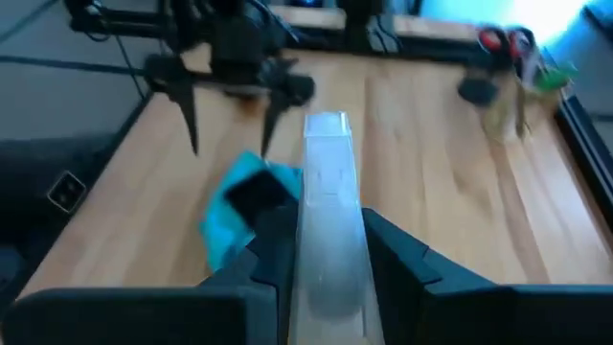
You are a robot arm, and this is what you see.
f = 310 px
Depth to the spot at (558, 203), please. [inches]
About 17.9 inches.

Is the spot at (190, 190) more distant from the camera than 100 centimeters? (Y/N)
N.

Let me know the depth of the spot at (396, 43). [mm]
About 679 millimeters.

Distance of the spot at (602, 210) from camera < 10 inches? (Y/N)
N.

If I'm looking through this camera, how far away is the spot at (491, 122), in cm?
About 53.2 centimeters.

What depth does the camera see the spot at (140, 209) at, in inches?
About 17.5 inches.

